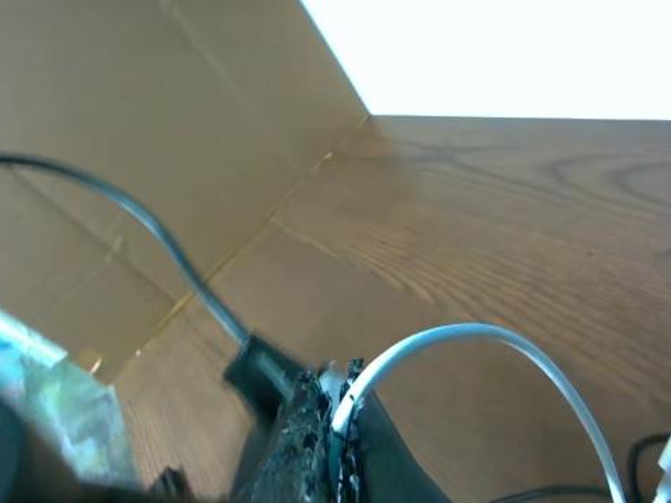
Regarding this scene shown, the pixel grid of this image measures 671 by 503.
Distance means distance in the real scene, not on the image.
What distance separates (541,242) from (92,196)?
722 millimetres

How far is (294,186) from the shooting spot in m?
0.985

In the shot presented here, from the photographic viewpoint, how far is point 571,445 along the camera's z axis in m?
0.384

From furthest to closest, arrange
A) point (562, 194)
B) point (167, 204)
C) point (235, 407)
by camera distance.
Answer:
point (167, 204)
point (235, 407)
point (562, 194)

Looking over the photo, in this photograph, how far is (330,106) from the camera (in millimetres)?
981

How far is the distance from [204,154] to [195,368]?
1.314 ft

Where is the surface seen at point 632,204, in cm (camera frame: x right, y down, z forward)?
(32.5, -5.1, 50.4)

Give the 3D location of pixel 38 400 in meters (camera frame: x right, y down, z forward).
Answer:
(-0.561, 0.281, 0.833)

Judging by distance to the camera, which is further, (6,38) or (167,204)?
(167,204)

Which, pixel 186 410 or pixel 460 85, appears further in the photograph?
pixel 460 85

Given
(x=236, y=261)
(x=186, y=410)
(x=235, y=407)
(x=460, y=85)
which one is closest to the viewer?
(x=235, y=407)

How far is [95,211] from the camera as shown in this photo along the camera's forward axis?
797 millimetres

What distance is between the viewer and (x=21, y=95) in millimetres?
698

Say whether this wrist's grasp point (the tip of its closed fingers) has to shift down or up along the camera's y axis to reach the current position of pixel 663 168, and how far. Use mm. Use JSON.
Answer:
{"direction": "up", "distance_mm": 127}

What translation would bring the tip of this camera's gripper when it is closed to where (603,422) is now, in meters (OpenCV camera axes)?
(0.225, 0.108, 0.287)

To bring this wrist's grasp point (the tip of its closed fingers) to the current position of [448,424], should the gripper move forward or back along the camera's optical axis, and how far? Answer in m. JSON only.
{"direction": "forward", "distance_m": 0.359}

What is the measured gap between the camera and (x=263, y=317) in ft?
2.443

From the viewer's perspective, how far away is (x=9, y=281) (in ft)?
2.481

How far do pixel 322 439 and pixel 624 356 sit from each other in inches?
16.79

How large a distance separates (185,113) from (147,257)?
28.3 centimetres

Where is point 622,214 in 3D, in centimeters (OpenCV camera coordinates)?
(31.4, -4.1, 50.2)

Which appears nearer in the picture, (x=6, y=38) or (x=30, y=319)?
(x=6, y=38)

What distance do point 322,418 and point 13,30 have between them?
0.858 m

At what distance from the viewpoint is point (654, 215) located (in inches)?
18.89

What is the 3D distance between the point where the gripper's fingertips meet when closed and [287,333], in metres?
0.604

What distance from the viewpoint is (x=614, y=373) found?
0.402 m

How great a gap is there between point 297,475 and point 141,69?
860 mm
